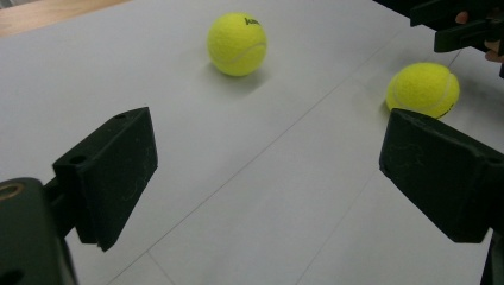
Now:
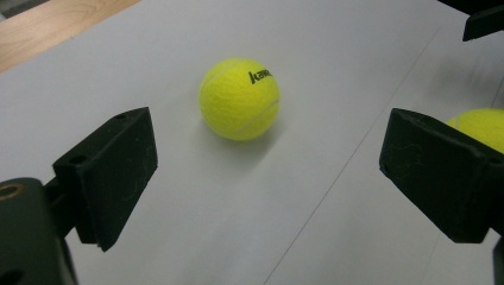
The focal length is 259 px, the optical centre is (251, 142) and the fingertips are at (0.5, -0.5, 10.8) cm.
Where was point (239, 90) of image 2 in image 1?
[237, 27]
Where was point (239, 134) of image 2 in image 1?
[235, 65]
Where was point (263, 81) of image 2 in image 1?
[254, 25]
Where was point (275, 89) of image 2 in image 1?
[262, 33]
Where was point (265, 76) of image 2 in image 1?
[256, 23]
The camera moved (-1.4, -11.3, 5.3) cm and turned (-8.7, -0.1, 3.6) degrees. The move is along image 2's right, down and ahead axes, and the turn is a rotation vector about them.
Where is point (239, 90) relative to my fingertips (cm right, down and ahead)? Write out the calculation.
Same point in image 1: (237, 27)
Lens distortion: small
Without the rotation = (237, 27) rotated by (8.7, 0.1, -3.6) degrees = (227, -23)
Parallax in y = -23 − 90 = -113 px
Pixels from centre = -23 − 142 = -165 px
Depth = (focal length × move down − pixels from centre × move ahead) / parallax = (259 × (-11.3) − (-165) × 5.3) / (-113) = (-2926.7 − (-874.5)) / (-113) = -2052.2 / (-113) = 18.2 cm
Right of the camera = (x − centre x) × depth / focal length = (239 − 251) × 18.2 / 259 = -0.8 cm
Down from the camera = (y − centre y) × depth / focal length = (90 − 142) × 18.2 / 259 = -3.7 cm
From the fingertips = (right, down, depth) − fingertips = (-0.8, -3.7, 18.2) − (0.5, -0.5, 10.8) = (-1.3, -3.2, 7.4) cm
Would the fingertips close on that exact spot? no
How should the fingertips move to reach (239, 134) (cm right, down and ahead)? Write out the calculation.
Same point in image 1: (235, 65)
Lens distortion: small
Without the rotation = (235, 65) rotated by (8.7, 0.1, -3.6) degrees = (228, 21)
Parallax in y = 21 − 134 = -113 px
Pixels from centre = 21 − 142 = -121 px
Depth = (focal length × move down − pixels from centre × move ahead) / parallax = (259 × (-11.3) − (-121) × 5.3) / (-113) = (-2926.7 − (-641.3)) / (-113) = -2285.4 / (-113) = 20.2 cm
Right of the camera = (x − centre x) × depth / focal length = (239 − 251) × 20.2 / 259 = -0.9 cm
Down from the camera = (y − centre y) × depth / focal length = (134 − 142) × 20.2 / 259 = -0.6 cm
From the fingertips = (right, down, depth) − fingertips = (-0.9, -0.6, 20.2) − (0.5, -0.5, 10.8) = (-1.4, -0.1, 9.4) cm
Would the fingertips close on that exact spot? no
